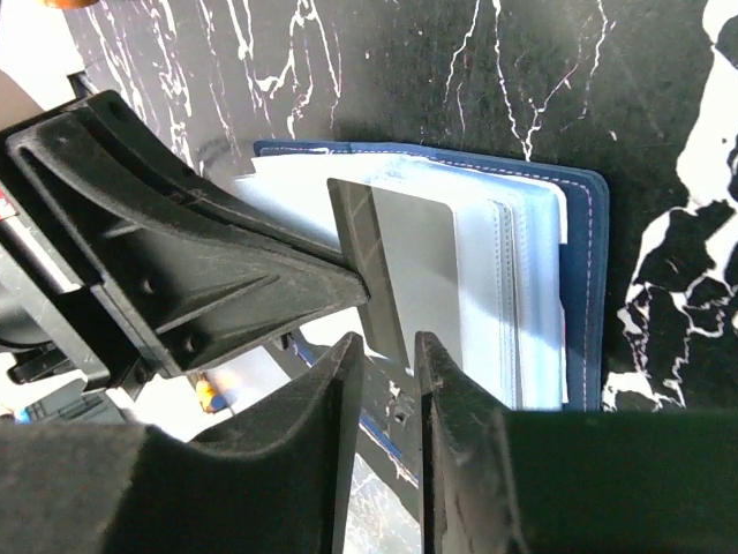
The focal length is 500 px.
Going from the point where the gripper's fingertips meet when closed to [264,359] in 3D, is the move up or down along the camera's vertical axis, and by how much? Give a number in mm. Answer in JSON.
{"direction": "down", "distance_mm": 59}

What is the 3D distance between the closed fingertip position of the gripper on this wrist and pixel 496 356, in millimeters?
41

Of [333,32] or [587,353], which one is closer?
[587,353]

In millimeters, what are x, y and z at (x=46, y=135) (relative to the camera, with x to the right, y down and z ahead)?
(-97, -43, 159)

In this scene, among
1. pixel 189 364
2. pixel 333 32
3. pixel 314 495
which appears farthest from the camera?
pixel 189 364

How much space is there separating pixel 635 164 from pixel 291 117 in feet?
0.530

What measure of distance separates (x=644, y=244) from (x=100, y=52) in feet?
1.592

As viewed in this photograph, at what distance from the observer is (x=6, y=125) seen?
0.179 m

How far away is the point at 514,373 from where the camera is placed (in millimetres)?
161

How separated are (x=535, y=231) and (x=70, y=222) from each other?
14.5 centimetres

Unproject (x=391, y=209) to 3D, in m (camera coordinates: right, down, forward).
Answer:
(0.008, -0.022, 0.166)

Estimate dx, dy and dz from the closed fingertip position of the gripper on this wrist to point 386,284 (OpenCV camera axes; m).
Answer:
(0.002, -0.016, 0.042)

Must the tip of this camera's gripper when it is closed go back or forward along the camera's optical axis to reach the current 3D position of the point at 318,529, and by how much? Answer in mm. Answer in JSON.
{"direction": "back", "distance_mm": 54}

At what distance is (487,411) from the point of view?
8.2 centimetres

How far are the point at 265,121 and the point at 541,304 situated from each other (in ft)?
0.568

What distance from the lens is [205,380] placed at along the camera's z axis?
2.786 feet

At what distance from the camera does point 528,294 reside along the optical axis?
0.460 feet

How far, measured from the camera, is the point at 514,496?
0.120ft

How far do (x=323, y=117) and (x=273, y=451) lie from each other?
0.169 metres

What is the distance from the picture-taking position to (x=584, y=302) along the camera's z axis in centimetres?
13.3

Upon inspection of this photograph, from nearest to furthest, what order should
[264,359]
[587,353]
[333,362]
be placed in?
[333,362] < [587,353] < [264,359]

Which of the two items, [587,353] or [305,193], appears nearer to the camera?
[587,353]

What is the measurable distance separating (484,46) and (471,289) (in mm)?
70

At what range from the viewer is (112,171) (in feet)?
0.565

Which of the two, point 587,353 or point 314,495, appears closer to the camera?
point 314,495

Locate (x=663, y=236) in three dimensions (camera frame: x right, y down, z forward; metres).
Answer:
(0.069, -0.010, 0.112)

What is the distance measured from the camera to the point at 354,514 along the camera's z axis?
473 millimetres
